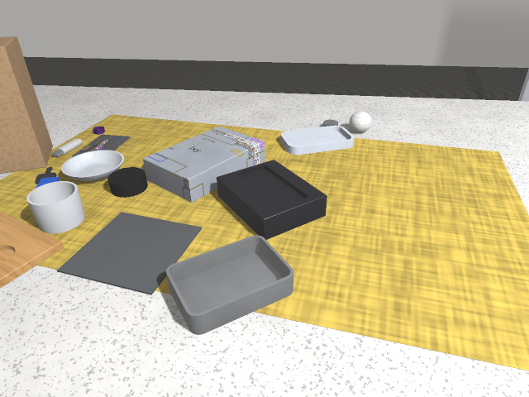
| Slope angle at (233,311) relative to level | 90° |
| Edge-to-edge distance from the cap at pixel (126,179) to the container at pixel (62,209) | 0.043m |
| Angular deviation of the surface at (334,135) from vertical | 89° |
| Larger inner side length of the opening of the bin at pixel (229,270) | 0.093m |
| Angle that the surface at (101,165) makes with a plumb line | 87° |
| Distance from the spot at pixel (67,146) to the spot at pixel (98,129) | 0.074m |
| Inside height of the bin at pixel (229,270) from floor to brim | 0.019m |
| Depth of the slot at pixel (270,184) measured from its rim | 0.006m |
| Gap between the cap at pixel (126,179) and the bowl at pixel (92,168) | 0.007m |
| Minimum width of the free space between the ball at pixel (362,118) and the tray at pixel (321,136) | 0.013m |
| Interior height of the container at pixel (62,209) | 0.036m |
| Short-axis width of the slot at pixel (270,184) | 0.042m |
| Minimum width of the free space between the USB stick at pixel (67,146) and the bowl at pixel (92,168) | 0.049m |
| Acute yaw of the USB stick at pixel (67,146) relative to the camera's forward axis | 20° |
